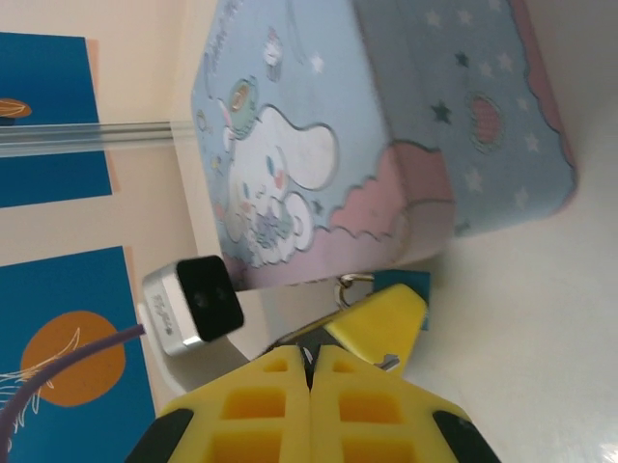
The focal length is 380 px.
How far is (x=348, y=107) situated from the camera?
0.097 metres

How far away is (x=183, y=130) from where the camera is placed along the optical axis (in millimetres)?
660

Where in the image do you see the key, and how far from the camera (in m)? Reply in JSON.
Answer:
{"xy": [379, 325], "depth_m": 0.150}

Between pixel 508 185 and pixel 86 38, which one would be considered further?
pixel 86 38

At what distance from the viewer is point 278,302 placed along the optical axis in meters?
0.380

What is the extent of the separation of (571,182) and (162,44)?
624 millimetres

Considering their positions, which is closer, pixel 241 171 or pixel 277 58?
pixel 277 58

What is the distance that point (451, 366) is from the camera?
182mm

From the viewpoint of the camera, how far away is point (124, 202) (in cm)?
76.6

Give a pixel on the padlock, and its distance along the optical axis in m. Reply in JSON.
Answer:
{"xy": [416, 279], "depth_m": 0.161}

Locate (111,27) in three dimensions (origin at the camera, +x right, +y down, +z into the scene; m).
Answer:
(-0.275, -0.287, 0.529)

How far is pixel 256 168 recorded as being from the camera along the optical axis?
0.158 m

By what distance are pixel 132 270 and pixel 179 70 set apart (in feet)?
1.266

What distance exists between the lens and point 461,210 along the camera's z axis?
0.314 feet

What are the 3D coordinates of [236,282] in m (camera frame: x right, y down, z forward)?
(-0.040, 0.030, 0.218)

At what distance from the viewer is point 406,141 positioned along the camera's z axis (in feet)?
0.291

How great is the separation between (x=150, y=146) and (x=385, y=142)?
0.827 m

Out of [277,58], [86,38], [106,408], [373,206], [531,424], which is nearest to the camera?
[373,206]

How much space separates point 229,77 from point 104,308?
670mm
